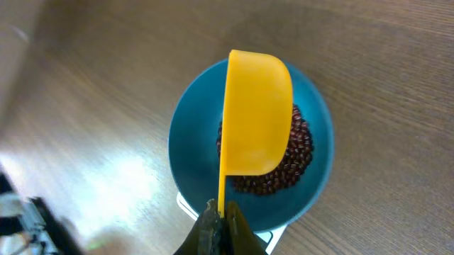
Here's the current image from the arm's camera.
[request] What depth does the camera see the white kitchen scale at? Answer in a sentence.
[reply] The depth is 0.275 m.
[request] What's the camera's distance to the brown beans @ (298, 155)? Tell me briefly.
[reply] Around 0.250 m.
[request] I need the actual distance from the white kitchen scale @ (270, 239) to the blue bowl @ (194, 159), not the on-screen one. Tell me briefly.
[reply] 0.132 m
